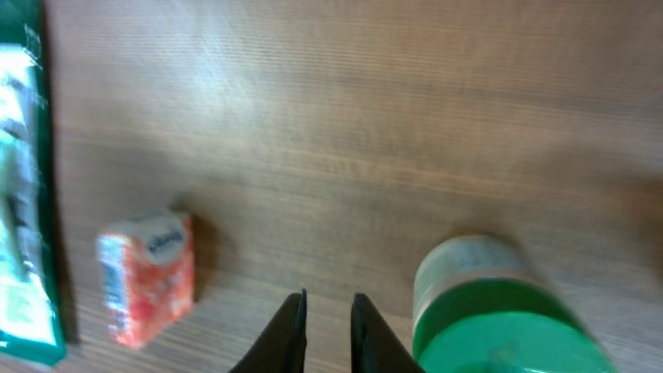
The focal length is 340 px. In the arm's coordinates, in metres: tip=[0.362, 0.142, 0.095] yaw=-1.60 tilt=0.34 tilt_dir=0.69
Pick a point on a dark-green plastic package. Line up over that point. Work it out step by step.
Dark-green plastic package: pixel (31, 331)
Where the gripper would land: (371, 212)
Error right in the picture ≈ -0.284 m
Error up in the picture ≈ -0.122 m
Picture right, in the arm's axes = (cos(yaw), sin(yaw)) = (cos(-1.60), sin(-1.60)) = (-0.029, -1.000)
Picture up, in the arm's axes = (-sin(yaw), cos(yaw)) = (1.000, -0.029)
Move = error right × picture right + error up × picture up = -0.284 × (-0.029, -1.000) + (-0.122) × (1.000, -0.029) = (-0.114, 0.288) m
Target = tip + move = (0.362, 0.142) + (-0.114, 0.288) = (0.248, 0.430) m
Distance to move = √((-0.114)² + 0.288²) = 0.310 m
Lined up to begin with (within 0.02 m)? 0.310 ≥ 0.02, so no
